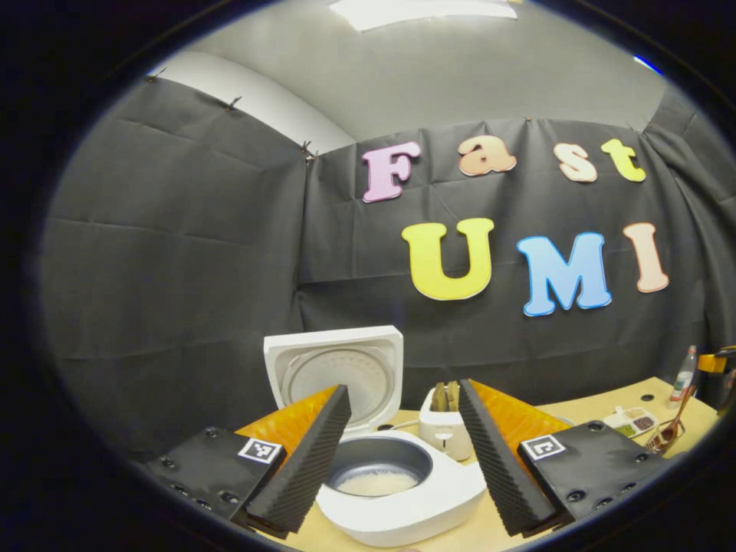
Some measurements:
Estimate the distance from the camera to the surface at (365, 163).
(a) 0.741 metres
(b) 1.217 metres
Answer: (a)
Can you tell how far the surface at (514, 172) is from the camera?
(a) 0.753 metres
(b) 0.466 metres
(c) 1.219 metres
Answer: (b)
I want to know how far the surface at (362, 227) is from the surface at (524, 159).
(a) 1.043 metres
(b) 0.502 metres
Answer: (b)
